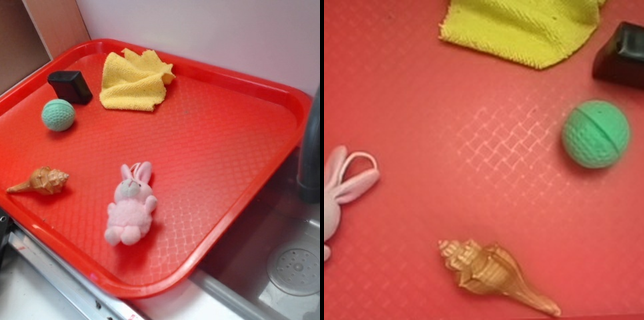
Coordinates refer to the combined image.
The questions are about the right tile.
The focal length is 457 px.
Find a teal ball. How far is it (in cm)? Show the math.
Position in the image: (596, 134)
Edge pixels: (580, 164), (611, 104)
Apparent size = sqrt((611 - 580)^2 + (164 - 104)^2) = 68 px
Real size ≈ 4.1 cm
Depth = focal length * real size / apparent size = 457 * 4.1 / 68 = 27.6 cm
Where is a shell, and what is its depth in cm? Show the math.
Position in the image: (497, 276)
Edge pixels: (495, 294), (508, 251)
Apparent size = sqrt((508 - 495)^2 + (294 - 251)^2) = 45 px
Real size ≈ 2.8 cm
Depth = focal length * real size / apparent size = 457 * 2.8 / 45 = 28.4 cm
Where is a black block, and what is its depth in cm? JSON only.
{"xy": [641, 56], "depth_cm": 27.7}
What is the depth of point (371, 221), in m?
0.293
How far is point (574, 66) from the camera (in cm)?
30.7
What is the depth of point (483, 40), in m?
0.303
